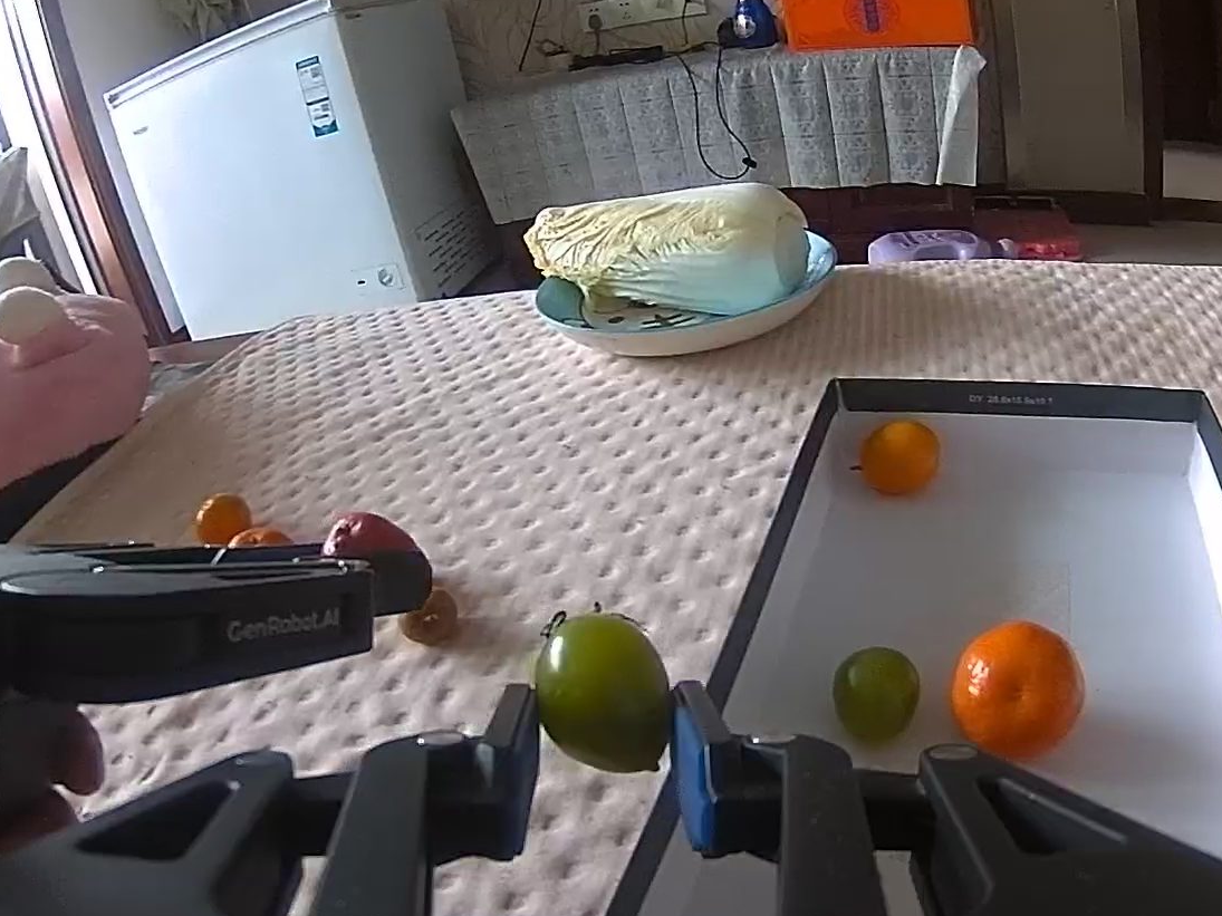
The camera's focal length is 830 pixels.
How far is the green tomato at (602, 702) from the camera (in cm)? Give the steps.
Real span ≈ 2.8 cm
Edges: (602, 611), (602, 770)
Span in pixels = 770 - 611 = 159 px
Depth = focal length * real span / span in pixels = 830 * 2.8 / 159 = 14.6 cm
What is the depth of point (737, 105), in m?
1.630
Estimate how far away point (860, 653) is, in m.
0.238
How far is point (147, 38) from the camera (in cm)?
201.4
